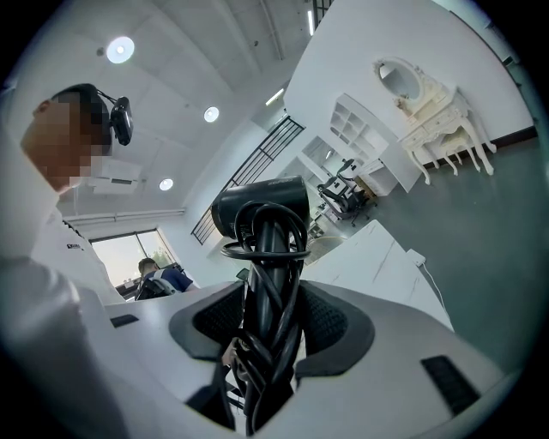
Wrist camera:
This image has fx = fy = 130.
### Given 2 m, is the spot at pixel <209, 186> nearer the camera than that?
no

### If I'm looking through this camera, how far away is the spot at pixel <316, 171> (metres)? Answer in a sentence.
The camera is separated from the spot at pixel <316, 171> by 3.921 m.

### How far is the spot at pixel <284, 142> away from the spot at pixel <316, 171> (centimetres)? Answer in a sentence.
The straight-line distance between the spot at pixel <284, 142> and the spot at pixel <316, 171> is 160.8 cm.

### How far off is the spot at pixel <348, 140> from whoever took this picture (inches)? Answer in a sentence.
From where the picture was taken, the spot at pixel <348, 140> is about 93.8 in away.

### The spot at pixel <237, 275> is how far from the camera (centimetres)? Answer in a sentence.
Looking through the camera, the spot at pixel <237, 275> is about 312.2 cm away.

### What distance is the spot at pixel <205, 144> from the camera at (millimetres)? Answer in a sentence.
In camera coordinates, the spot at pixel <205, 144> has a depth of 4470 mm.

